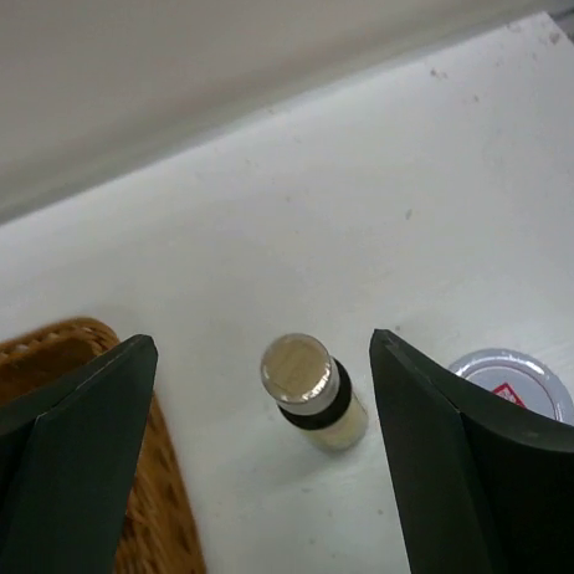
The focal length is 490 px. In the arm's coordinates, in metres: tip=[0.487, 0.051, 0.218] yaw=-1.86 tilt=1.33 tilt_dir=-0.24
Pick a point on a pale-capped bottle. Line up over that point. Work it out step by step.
Pale-capped bottle: at (307, 394)
Spot straight below the gripper: (289, 377)
Offset right in the image ≈ 0.006 m
Offset up in the image ≈ -0.007 m
Image right, in the arm's axes = (cos(yaw), sin(yaw)) = (cos(-1.86), sin(-1.86)) = (-0.285, -0.958)
Image up, in the arm's axes = (-sin(yaw), cos(yaw)) = (0.958, -0.285)
Move = offset right × image right + offset up × image up = 0.006 × (-0.285, -0.958) + (-0.007) × (0.958, -0.285) = (-0.008, -0.004) m
Goal = tip + move = (0.487, 0.051) + (-0.008, -0.004) = (0.479, 0.047) m
Distance to move = √((-0.008)² + (-0.004)²) = 0.009 m
Lined up before moving (within 0.02 m)? 0.009 < 0.02, so yes
